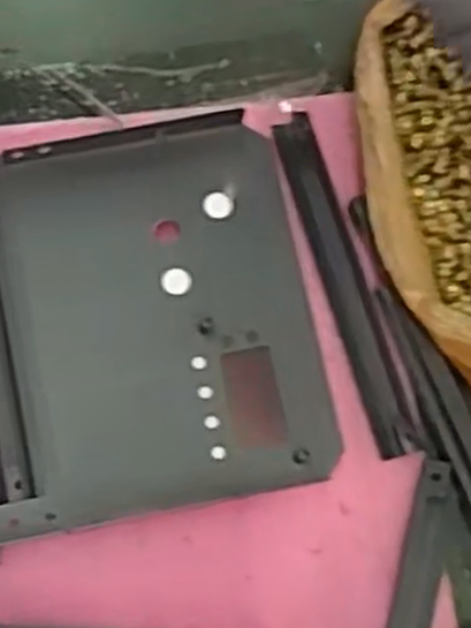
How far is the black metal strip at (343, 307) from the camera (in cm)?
38.3
